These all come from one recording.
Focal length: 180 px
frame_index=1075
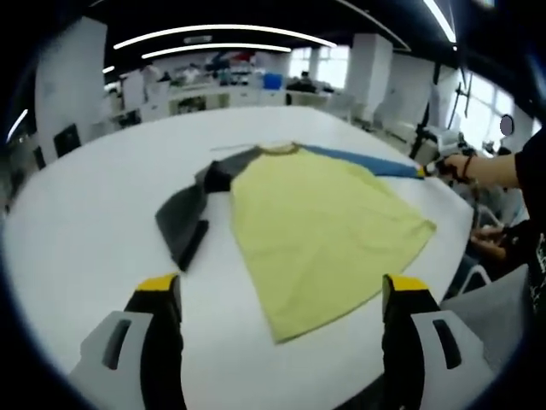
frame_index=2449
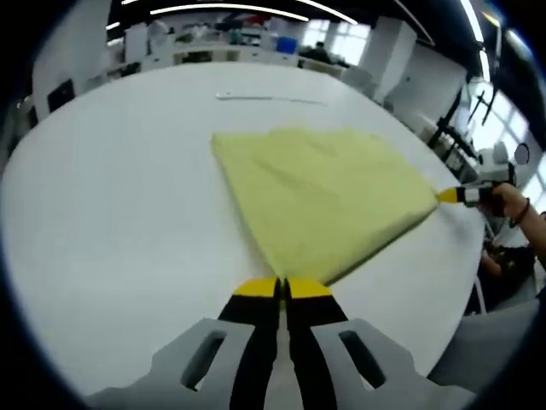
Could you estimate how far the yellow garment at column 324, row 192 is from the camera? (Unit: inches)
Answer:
7.5 in.
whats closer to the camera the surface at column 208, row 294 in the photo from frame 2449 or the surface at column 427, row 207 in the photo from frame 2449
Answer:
The surface at column 208, row 294 in the photo from frame 2449 is nearer.
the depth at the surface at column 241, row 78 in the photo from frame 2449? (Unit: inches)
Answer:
Looks like 18.8 in.
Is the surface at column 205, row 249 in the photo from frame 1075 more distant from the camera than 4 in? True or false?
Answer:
true
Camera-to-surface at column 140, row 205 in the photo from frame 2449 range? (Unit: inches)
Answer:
The surface at column 140, row 205 in the photo from frame 2449 sits about 5.6 in away.
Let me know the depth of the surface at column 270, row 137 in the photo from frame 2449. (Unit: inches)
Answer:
The depth is 9.8 in.
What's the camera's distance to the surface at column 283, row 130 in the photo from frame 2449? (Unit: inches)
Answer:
About 10.7 in.
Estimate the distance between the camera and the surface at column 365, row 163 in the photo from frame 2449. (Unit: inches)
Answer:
Maybe 10.4 in.
